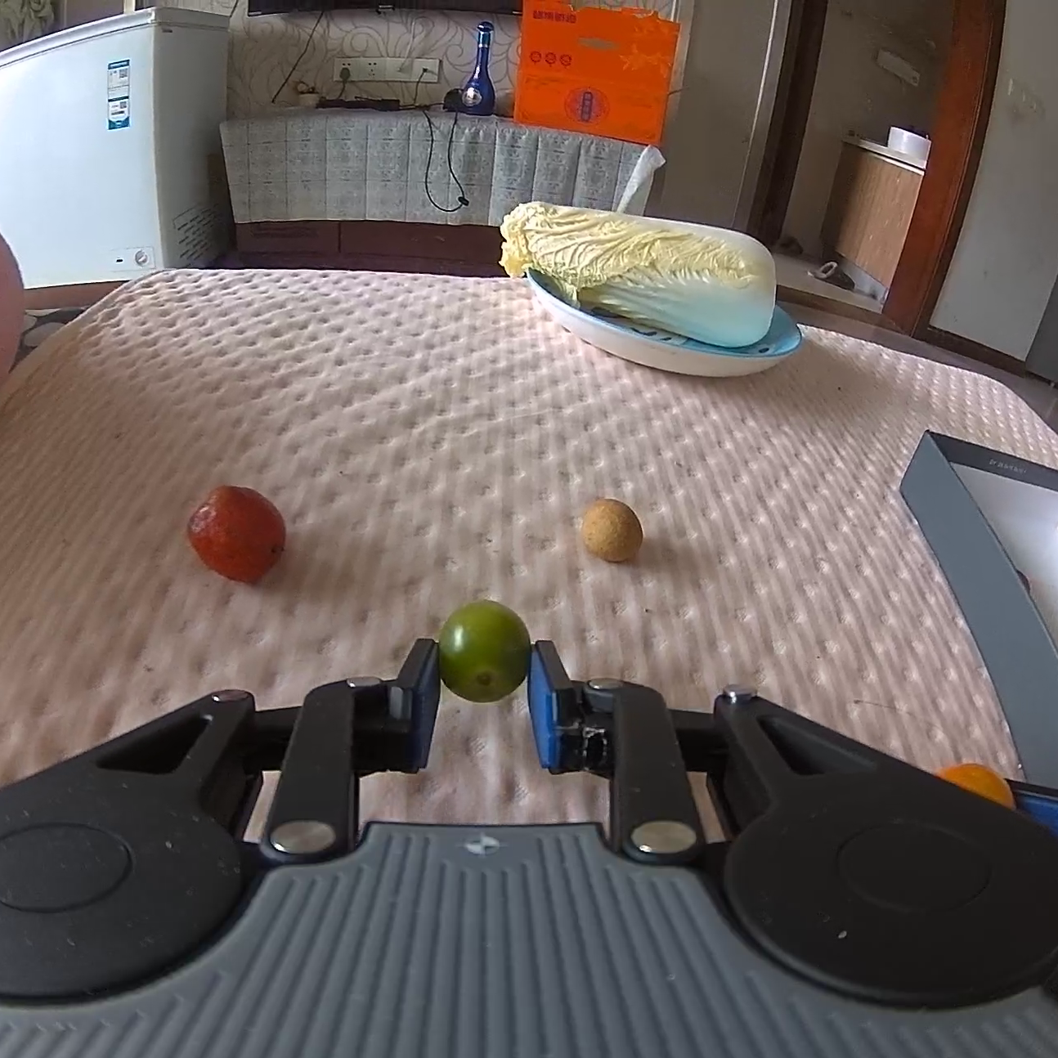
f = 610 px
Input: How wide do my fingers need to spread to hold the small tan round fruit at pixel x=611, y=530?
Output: 2.6 cm
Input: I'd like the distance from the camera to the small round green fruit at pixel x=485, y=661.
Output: 14.2 cm
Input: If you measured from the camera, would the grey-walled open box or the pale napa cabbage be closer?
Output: the grey-walled open box
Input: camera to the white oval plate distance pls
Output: 34.1 cm
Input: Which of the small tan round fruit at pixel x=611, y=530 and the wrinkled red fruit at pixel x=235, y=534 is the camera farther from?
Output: the small tan round fruit
